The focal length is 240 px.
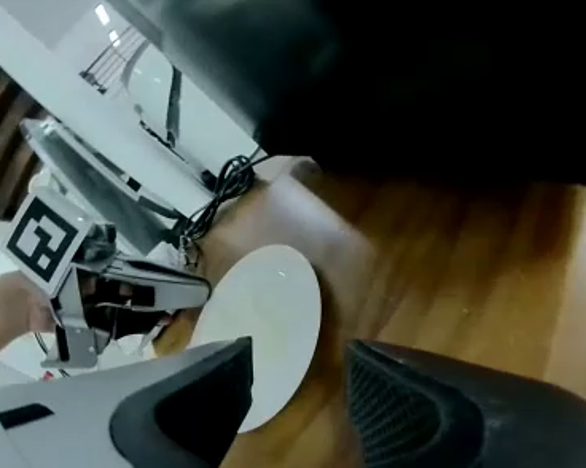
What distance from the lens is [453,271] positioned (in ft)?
0.480

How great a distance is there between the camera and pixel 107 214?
0.907 meters

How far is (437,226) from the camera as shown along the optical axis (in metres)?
0.171

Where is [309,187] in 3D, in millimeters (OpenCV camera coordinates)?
(22, -63, 317)

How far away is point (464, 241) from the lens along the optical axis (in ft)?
0.494

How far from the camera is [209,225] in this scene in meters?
0.475

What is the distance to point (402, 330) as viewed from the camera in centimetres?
15.0

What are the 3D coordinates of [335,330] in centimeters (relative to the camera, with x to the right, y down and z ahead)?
(3.3, 7.7, 18.3)

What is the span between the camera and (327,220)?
0.853ft

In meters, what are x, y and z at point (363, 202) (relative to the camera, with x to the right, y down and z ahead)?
(0.072, -0.031, 0.238)

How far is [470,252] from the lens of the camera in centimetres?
14.4

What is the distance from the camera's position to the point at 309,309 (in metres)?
0.201
